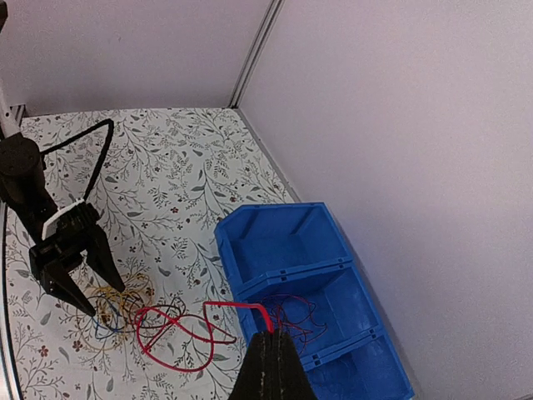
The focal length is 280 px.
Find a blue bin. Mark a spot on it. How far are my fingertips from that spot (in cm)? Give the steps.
Where the fingertips would meet: pixel (271, 343), depth ≈ 9.3 cm
Blue bin: pixel (265, 241), depth ≈ 63.8 cm
Forward = object depth - fingertip depth = 63.8 - 9.3 = 54.5 cm
Right of the fingertips ≈ -0.7 cm
Down from the fingertips ≈ 4.5 cm
Total distance = √(forward² + right² + down²) = √(54.5² + (-0.7)² + 4.5²) = 54.7 cm
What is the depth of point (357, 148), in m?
0.619
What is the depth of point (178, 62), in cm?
78.2
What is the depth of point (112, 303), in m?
0.420
